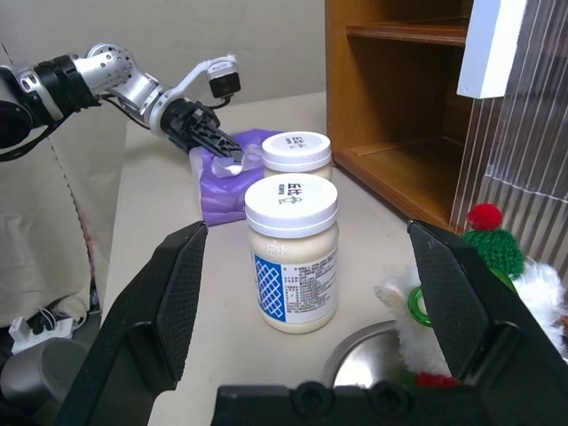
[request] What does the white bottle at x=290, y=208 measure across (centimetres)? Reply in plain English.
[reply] The white bottle at x=290, y=208 measures 5.1 centimetres across.
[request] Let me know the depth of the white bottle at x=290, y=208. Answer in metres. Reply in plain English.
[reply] Looking through the camera, the white bottle at x=290, y=208 is about 0.200 metres away.
